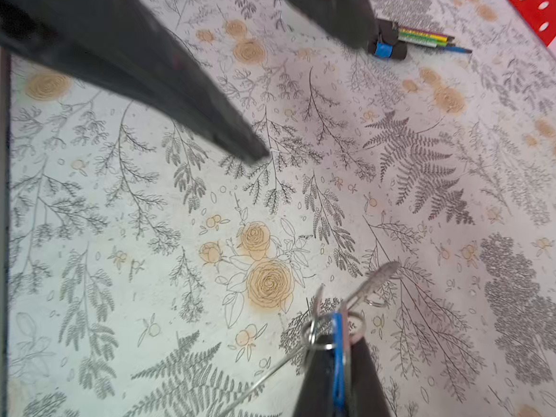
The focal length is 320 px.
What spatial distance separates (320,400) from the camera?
7.3 cm

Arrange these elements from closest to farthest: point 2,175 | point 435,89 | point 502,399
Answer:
point 502,399
point 2,175
point 435,89

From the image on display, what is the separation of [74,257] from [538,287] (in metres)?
0.43

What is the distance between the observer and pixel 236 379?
0.27m

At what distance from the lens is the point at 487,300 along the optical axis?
0.948 ft

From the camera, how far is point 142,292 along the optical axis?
292 millimetres

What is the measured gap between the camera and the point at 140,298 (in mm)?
290

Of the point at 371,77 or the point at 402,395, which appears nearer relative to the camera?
the point at 402,395

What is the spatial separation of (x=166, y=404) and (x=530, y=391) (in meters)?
0.30

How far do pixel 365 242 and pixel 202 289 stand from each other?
15.0cm

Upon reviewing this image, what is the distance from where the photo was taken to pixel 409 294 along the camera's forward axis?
290 millimetres

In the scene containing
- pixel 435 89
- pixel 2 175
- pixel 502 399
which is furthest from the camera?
pixel 435 89

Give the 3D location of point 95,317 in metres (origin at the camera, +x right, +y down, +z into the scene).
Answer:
(-0.132, 0.074, 0.285)

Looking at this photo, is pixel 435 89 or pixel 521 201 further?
pixel 435 89

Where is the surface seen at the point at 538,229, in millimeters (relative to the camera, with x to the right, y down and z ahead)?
(295, 24, 316)

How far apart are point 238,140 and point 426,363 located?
0.904 feet

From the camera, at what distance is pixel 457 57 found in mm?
407

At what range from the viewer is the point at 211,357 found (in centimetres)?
27.5

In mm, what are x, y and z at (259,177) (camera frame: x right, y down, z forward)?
(-15, -30, 329)

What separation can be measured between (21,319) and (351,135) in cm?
31.2

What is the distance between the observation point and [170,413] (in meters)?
0.26

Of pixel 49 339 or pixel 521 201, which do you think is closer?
pixel 49 339

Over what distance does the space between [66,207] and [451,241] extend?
0.36 metres
